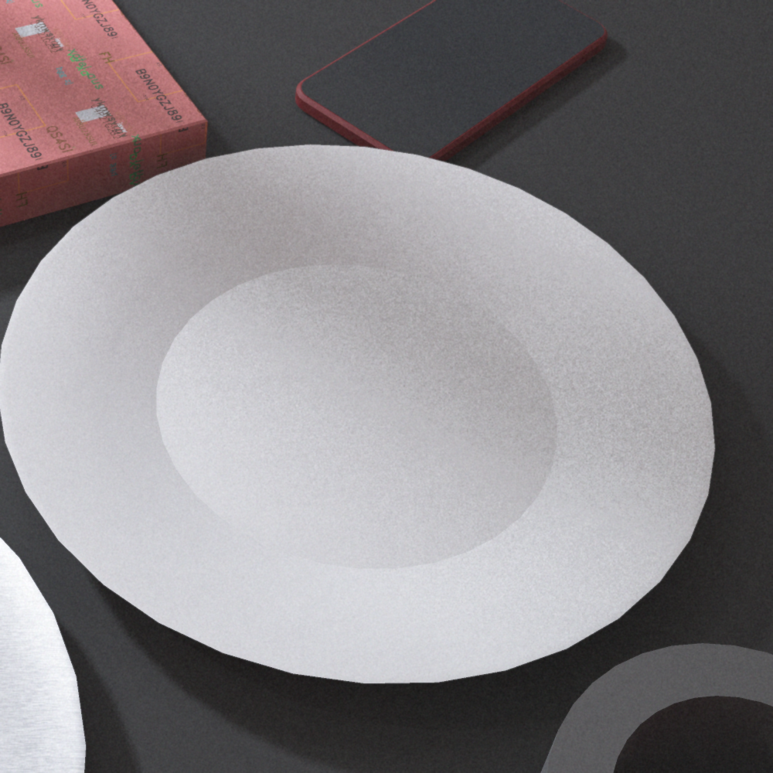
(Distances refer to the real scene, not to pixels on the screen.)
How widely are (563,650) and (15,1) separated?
14.18 inches

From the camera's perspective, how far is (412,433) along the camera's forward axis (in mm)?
564

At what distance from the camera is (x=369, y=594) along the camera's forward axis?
20.06 inches

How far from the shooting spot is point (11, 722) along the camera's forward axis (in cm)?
45.7

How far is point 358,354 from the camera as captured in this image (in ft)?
1.92

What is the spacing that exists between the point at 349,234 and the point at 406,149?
0.06 meters

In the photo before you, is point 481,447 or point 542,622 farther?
point 481,447

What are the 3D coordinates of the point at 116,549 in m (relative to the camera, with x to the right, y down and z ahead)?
(-0.085, 0.051, 0.498)

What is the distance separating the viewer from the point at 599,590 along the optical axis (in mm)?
512

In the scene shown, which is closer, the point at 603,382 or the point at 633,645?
the point at 633,645

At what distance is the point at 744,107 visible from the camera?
729 millimetres

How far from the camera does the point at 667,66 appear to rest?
743 mm

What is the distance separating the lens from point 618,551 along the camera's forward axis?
526 mm

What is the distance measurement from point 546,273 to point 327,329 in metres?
0.09

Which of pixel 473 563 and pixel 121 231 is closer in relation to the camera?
pixel 473 563

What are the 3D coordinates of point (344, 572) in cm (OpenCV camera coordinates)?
(-1.4, 6.1, 51.8)

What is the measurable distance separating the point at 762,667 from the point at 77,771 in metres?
0.20
